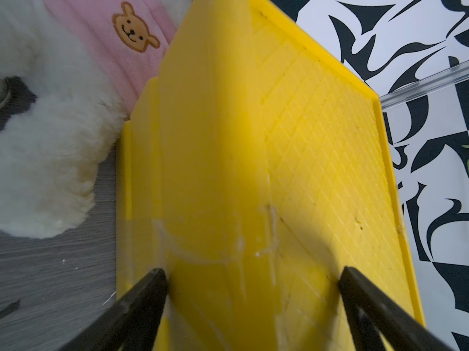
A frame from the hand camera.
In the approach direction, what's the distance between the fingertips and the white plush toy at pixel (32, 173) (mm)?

57 millimetres

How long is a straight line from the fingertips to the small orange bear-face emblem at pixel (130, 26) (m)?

0.220 metres

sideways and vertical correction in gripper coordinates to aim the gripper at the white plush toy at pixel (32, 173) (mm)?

left by 150 millimetres and up by 24 millimetres

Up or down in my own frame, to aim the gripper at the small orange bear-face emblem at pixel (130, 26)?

up

